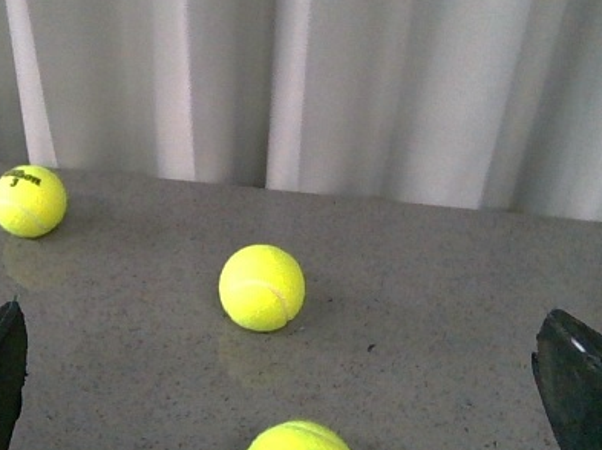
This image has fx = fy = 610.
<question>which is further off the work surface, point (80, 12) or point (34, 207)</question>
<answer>point (80, 12)</answer>
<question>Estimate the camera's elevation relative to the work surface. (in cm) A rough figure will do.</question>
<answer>35 cm</answer>
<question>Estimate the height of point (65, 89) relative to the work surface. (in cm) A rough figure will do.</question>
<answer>10 cm</answer>
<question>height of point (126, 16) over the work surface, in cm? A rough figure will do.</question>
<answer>17 cm</answer>
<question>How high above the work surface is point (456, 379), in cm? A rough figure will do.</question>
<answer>0 cm</answer>
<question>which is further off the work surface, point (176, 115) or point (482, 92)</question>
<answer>point (482, 92)</answer>
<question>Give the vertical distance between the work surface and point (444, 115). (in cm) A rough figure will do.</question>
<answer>10 cm</answer>
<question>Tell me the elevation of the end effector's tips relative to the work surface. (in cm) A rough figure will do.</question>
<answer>28 cm</answer>
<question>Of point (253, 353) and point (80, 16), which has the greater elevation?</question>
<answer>point (80, 16)</answer>
